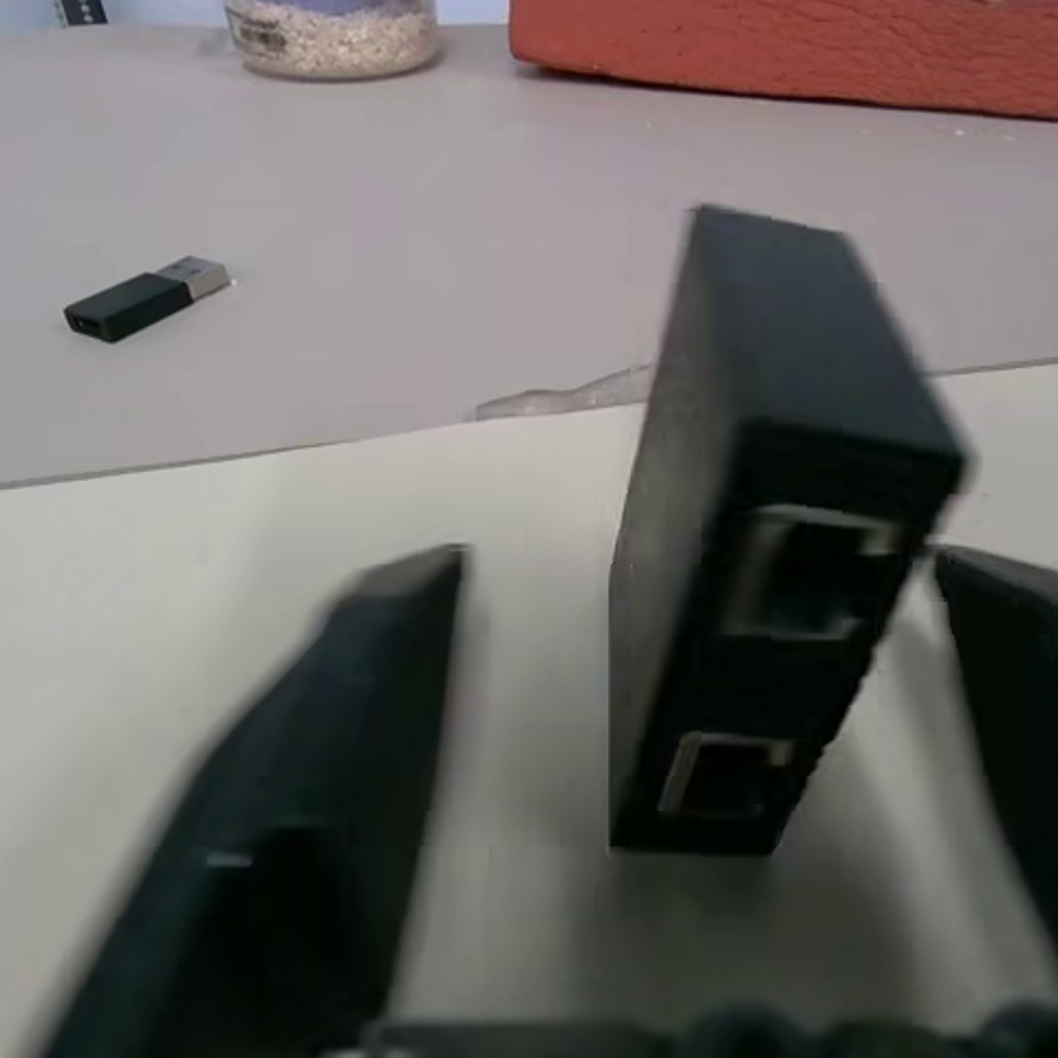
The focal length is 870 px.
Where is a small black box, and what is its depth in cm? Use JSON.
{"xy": [799, 461], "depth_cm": 6.2}
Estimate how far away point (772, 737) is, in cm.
7.7
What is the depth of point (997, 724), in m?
0.09
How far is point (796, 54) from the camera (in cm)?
34.2
